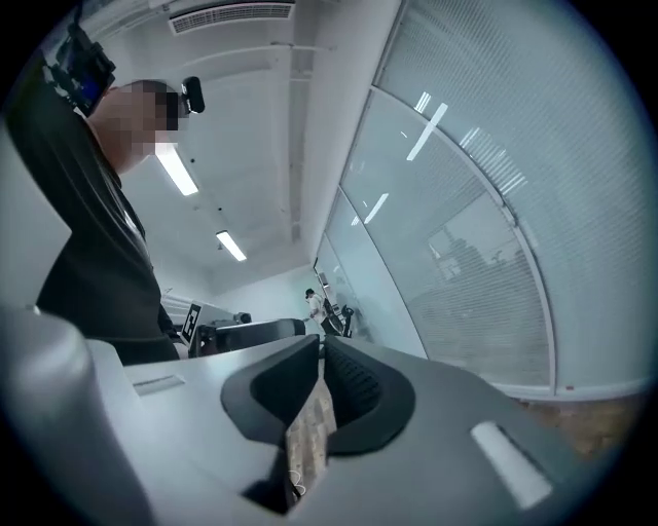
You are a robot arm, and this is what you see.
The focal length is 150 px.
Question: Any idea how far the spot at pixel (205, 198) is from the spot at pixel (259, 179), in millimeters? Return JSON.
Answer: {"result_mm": 1032}

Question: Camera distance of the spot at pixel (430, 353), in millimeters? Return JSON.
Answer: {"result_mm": 1257}

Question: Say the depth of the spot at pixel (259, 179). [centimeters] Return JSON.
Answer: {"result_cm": 245.6}

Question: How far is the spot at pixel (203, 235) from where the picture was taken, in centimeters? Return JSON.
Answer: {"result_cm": 283.6}

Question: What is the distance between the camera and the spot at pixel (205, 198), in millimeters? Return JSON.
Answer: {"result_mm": 2199}

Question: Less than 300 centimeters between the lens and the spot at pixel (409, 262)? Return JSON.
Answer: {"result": true}

